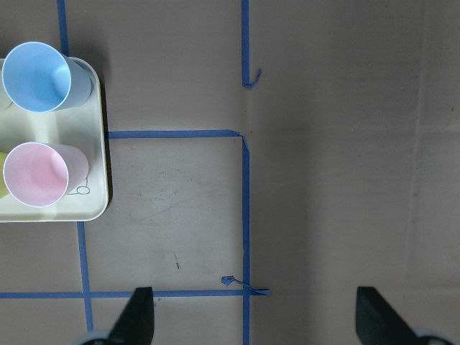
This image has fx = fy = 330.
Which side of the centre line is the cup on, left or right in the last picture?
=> Left
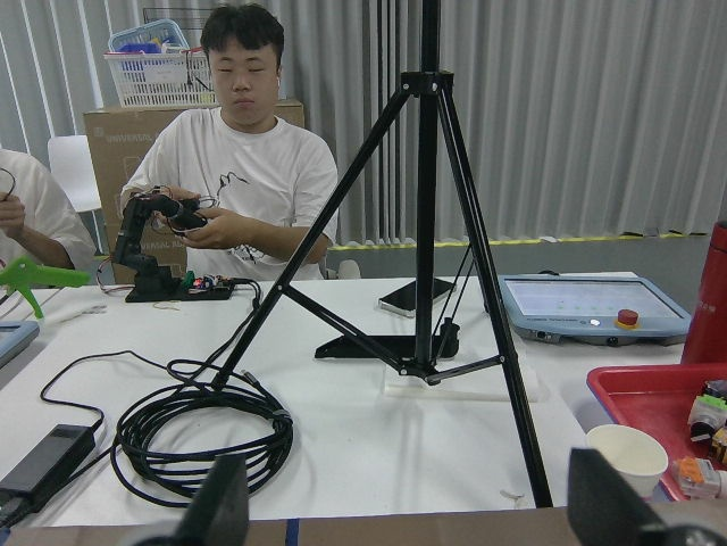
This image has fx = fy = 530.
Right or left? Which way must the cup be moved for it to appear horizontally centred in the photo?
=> Left
